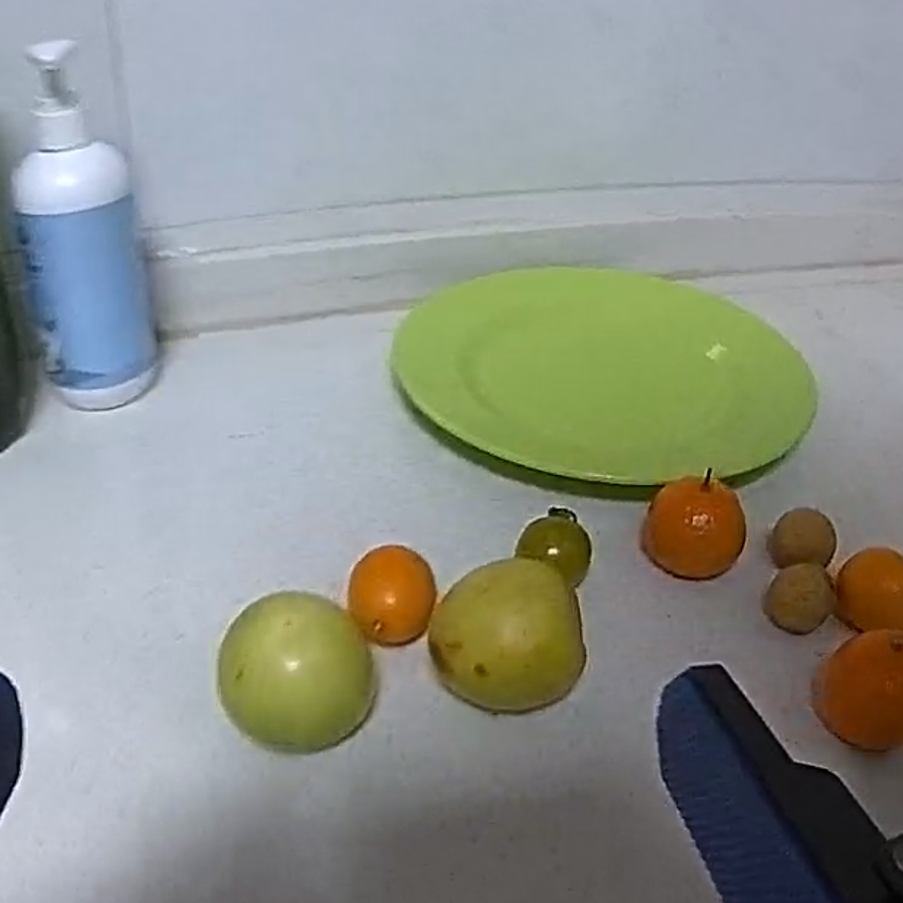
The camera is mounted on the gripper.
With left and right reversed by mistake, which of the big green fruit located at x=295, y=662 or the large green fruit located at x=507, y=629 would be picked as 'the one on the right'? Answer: the big green fruit
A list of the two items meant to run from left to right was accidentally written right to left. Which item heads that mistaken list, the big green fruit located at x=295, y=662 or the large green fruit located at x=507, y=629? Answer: the large green fruit
